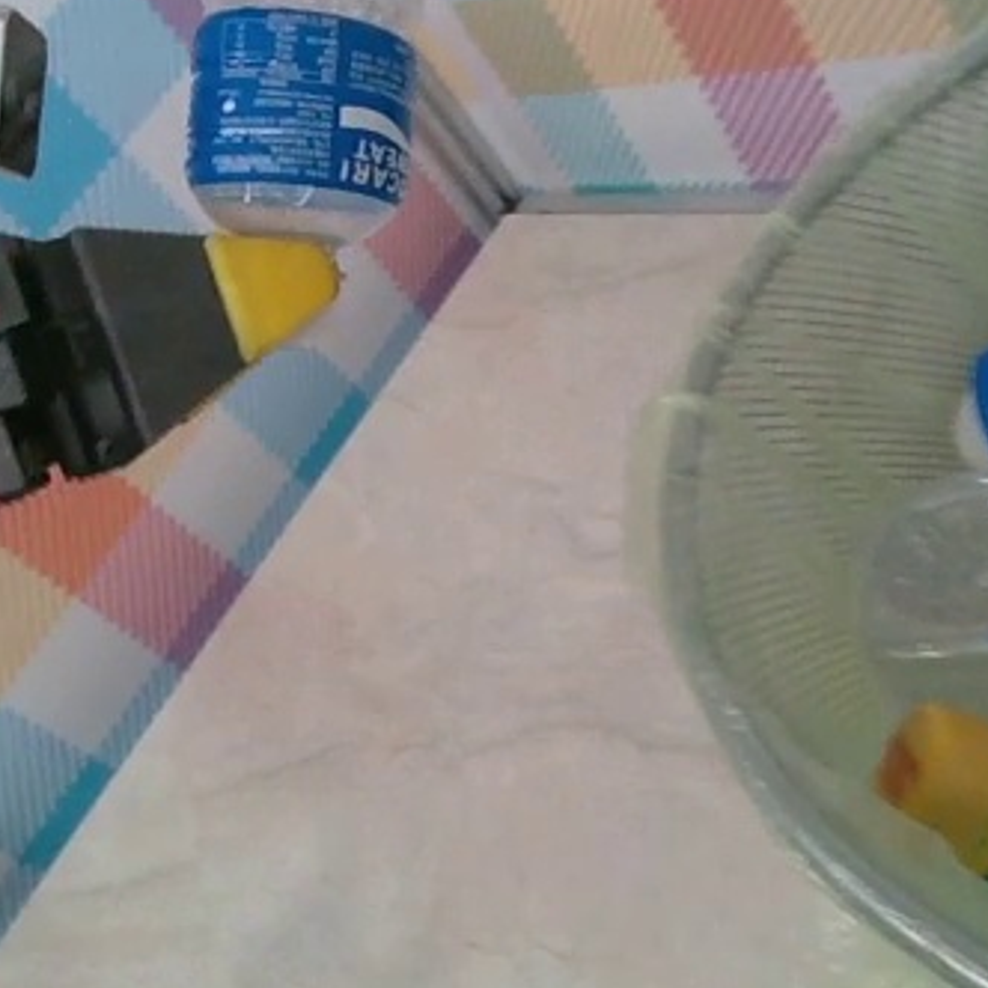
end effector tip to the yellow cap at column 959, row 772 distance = 14.8 centimetres
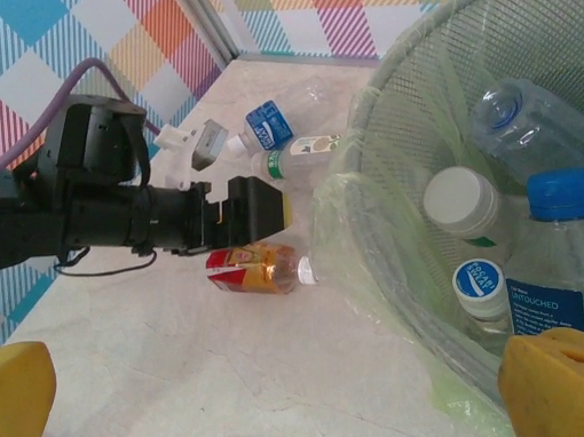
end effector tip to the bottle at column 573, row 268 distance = 21.0 centimetres
